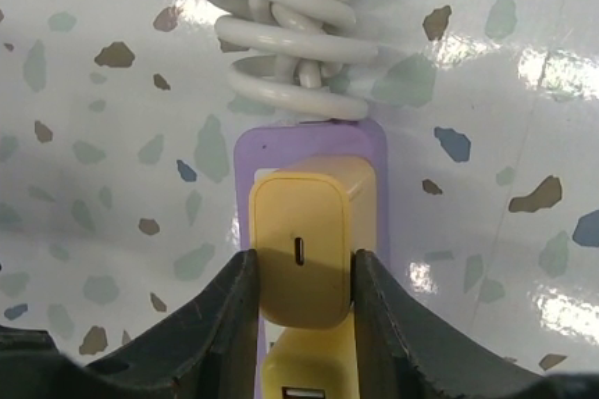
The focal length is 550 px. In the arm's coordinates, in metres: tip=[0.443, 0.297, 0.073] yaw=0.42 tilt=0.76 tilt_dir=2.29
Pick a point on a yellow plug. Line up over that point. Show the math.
Yellow plug: pixel (305, 232)
Where the gripper would land: (307, 264)
Gap right in the picture ≈ 0.001 m
Gap up in the picture ≈ 0.010 m
Picture right, in the arm's axes = (cos(yaw), sin(yaw)) = (cos(0.42), sin(0.42)) = (0.913, 0.408)
Picture up, in the arm's axes = (-sin(yaw), cos(yaw)) = (-0.408, 0.913)
Move = gap right × picture right + gap up × picture up = 0.001 × (0.913, 0.408) + 0.010 × (-0.408, 0.913) = (-0.003, 0.010) m
Target = tip + move = (0.443, 0.297) + (-0.003, 0.010) = (0.440, 0.307) m
Distance to move = √((-0.003)² + 0.010²) = 0.010 m
Lined up before moving (within 0.02 m)? 0.010 < 0.02, so yes
